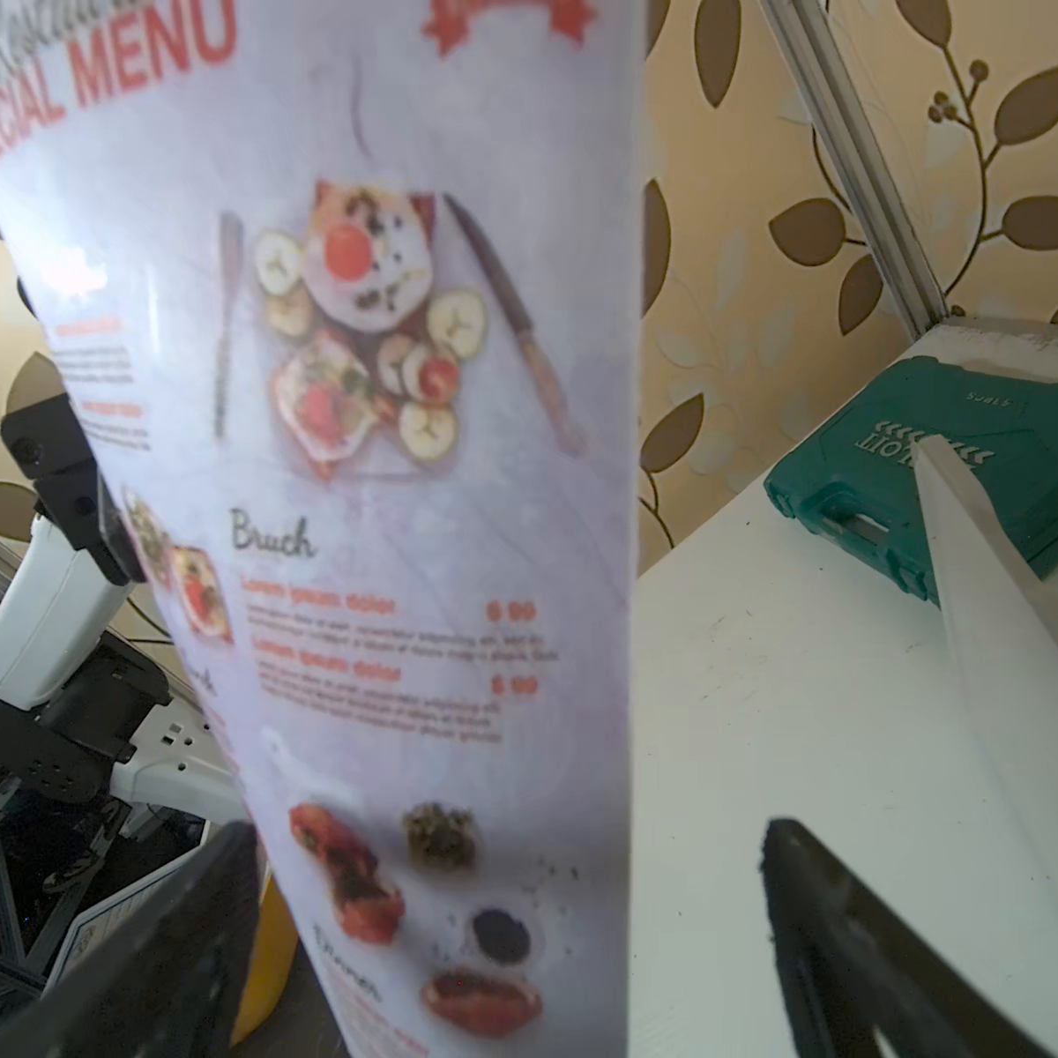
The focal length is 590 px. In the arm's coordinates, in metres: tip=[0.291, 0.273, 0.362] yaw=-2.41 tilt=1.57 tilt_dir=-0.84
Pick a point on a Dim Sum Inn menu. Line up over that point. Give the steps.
Dim Sum Inn menu: at (317, 207)
Going straight down, the gripper lands at: (508, 855)
Gap right in the picture ≈ 0.039 m (measured in the arm's xy plane; from this camera angle, the point appears left of the landing spot)
Gap up in the picture ≈ 0.006 m
Picture right, in the arm's axes = (cos(yaw), sin(yaw)) = (cos(-2.41), sin(-2.41)) = (-0.744, -0.668)
Picture up, in the arm's axes = (-sin(yaw), cos(yaw)) = (0.668, -0.744)
Move = gap right × picture right + gap up × picture up = 0.039 × (-0.744, -0.668) + 0.006 × (0.668, -0.744) = (-0.025, -0.031) m
Goal = tip + move = (0.291, 0.273) + (-0.025, -0.031) = (0.266, 0.242) m
Length of the move = √((-0.025)² + (-0.031)²) = 0.040 m
Lined up before moving (within 0.02 m)? 0.040 ≥ 0.02, so no
